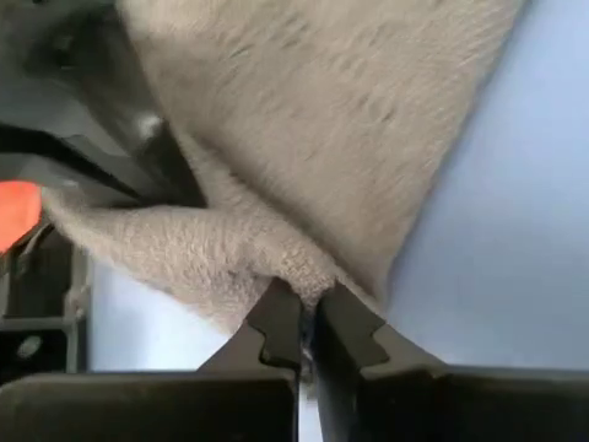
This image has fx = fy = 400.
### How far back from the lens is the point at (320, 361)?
Looks like 0.082m.

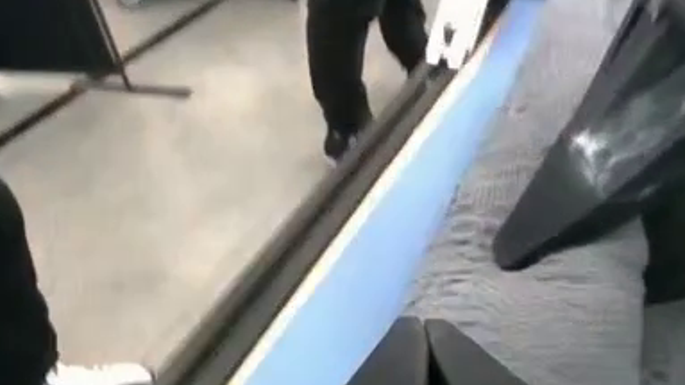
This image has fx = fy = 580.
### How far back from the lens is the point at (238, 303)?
Looks like 0.183m.

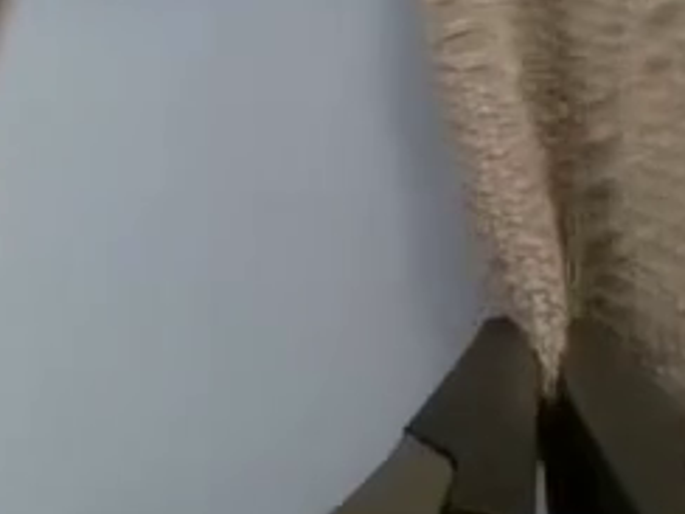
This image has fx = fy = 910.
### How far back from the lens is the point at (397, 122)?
Looks like 0.159m.

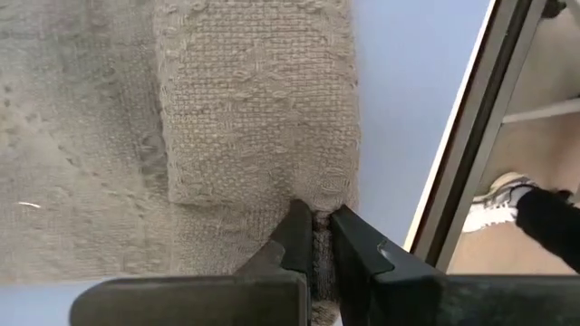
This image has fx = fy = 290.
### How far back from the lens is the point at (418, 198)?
Looks like 0.138m.

